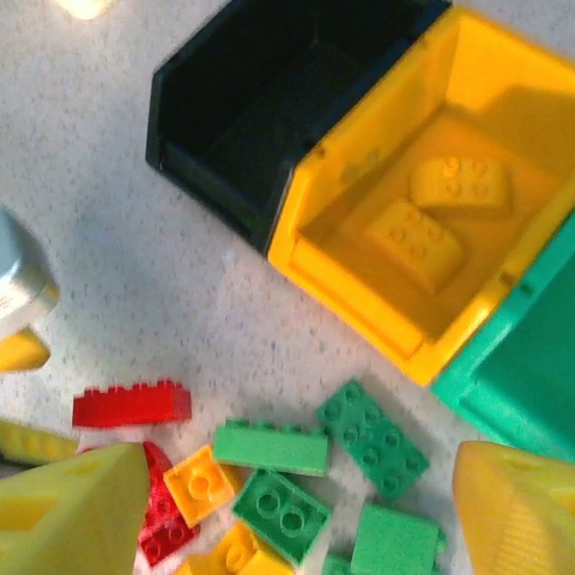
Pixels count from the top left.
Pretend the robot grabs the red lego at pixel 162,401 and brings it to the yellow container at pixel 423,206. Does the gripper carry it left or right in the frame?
right

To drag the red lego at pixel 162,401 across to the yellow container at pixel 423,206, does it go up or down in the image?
up

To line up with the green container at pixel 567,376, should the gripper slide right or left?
right

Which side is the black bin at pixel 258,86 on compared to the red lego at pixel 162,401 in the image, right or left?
right

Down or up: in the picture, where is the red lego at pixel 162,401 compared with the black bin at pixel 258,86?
down

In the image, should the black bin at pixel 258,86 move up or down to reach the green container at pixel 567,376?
down

